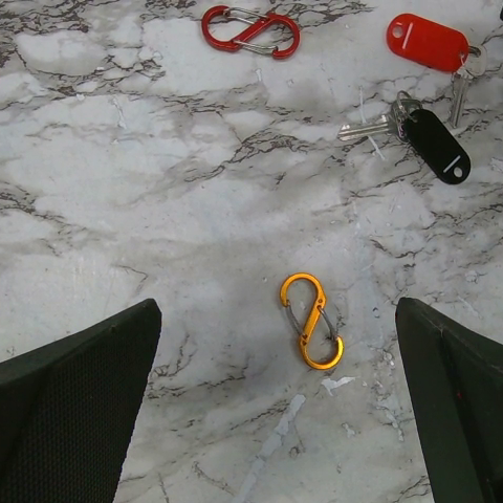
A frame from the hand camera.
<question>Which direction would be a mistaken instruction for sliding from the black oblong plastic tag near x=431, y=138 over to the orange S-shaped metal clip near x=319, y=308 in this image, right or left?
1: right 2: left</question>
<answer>1</answer>
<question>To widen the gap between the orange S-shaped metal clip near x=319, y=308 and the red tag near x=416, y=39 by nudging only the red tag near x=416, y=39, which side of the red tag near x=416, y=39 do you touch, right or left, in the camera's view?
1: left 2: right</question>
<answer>1</answer>
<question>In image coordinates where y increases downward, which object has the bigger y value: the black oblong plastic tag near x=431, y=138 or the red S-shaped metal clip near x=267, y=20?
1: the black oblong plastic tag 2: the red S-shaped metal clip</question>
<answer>1</answer>
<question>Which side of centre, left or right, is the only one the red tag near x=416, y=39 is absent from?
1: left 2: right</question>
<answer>1</answer>
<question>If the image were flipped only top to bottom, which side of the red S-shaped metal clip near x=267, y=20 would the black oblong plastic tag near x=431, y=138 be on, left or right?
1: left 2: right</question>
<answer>2</answer>
